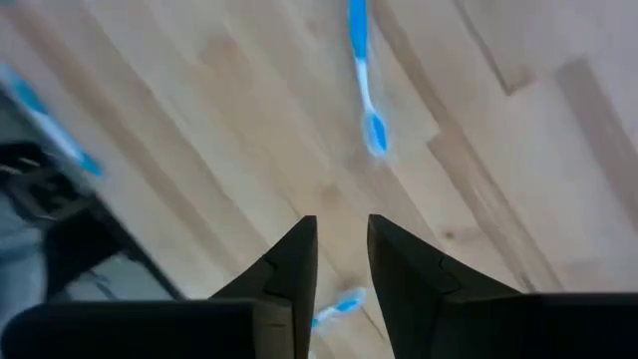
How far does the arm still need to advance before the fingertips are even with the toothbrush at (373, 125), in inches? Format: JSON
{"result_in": 5.2}
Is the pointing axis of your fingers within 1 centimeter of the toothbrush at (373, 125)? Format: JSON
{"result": false}
